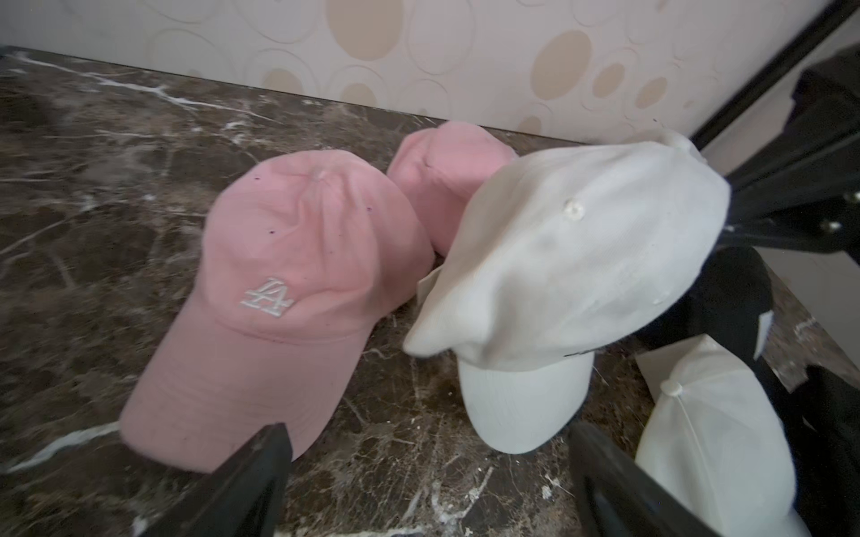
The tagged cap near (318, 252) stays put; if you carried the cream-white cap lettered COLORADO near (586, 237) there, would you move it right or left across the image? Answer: Left
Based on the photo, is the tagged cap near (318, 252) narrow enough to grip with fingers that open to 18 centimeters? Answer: Yep
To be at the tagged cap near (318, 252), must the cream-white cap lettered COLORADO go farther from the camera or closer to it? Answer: Farther
